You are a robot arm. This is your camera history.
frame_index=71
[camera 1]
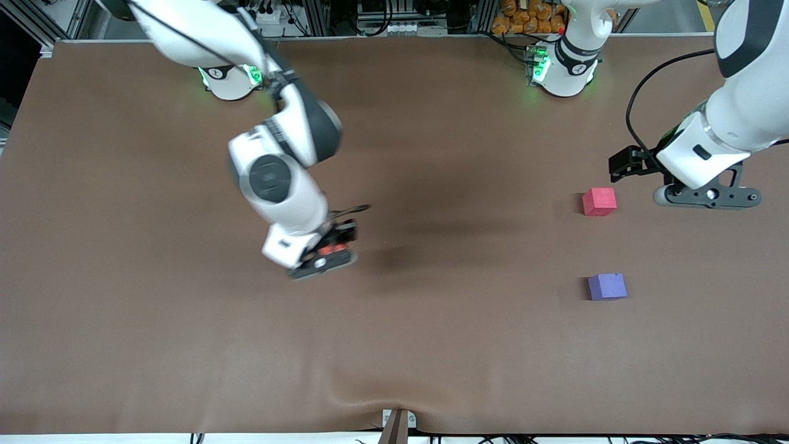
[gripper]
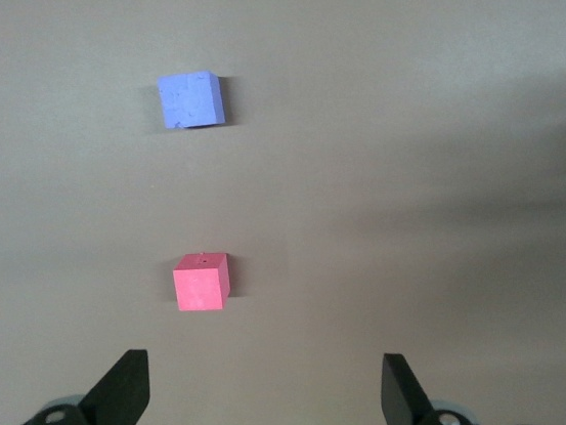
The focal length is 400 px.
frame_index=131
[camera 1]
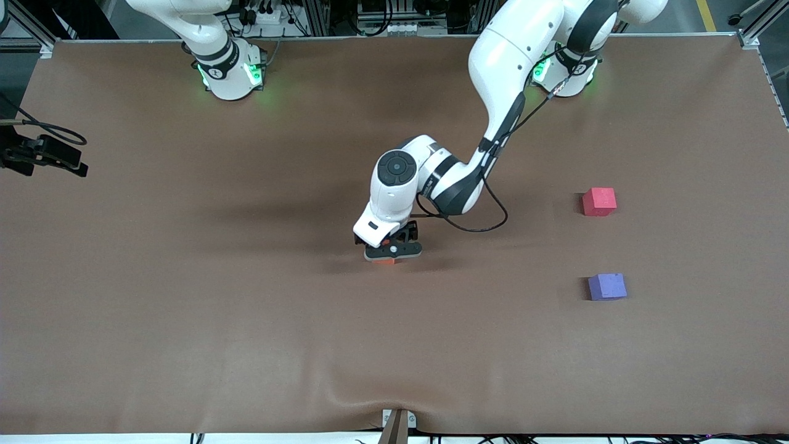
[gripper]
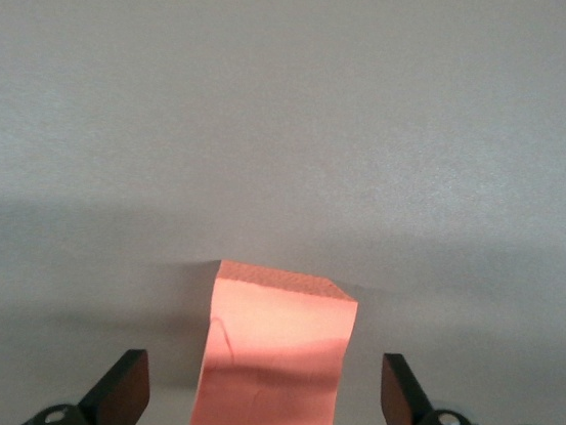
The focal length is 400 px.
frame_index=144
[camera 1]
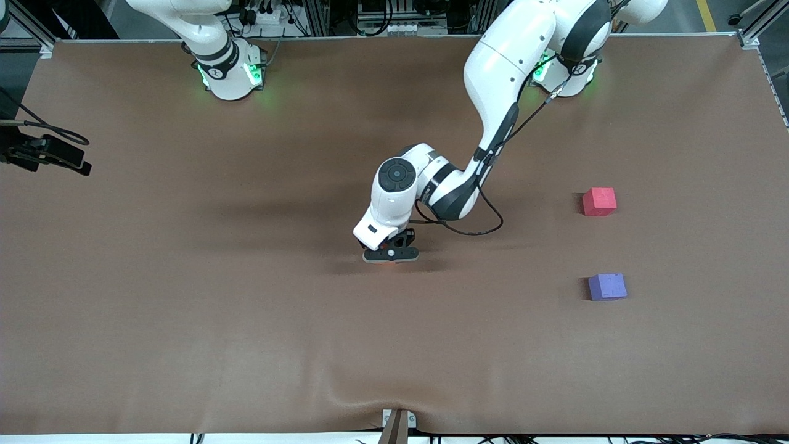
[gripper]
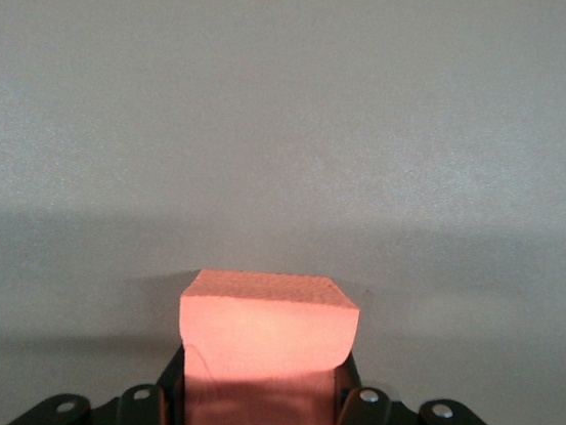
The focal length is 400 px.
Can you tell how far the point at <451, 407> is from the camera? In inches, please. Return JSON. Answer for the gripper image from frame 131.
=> {"result_in": 8.7}
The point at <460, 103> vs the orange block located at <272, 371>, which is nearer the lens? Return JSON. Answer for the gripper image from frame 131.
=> {"result": "orange block located at <272, 371>"}
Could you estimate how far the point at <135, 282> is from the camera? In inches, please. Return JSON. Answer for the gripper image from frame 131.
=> {"result_in": 8.1}
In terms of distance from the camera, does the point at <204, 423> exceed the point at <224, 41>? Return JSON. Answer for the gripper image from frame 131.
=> {"result": false}
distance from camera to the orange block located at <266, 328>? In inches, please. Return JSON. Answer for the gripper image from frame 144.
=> {"result_in": 5.1}
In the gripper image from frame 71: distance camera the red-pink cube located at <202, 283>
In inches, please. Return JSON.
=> {"result_in": 20.4}
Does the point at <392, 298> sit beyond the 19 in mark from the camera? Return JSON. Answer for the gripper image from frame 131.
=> {"result": false}
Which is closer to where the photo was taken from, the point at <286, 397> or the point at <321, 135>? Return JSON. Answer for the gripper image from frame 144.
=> {"result": "point at <286, 397>"}
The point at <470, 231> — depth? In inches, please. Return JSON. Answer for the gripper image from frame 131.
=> {"result_in": 8.7}
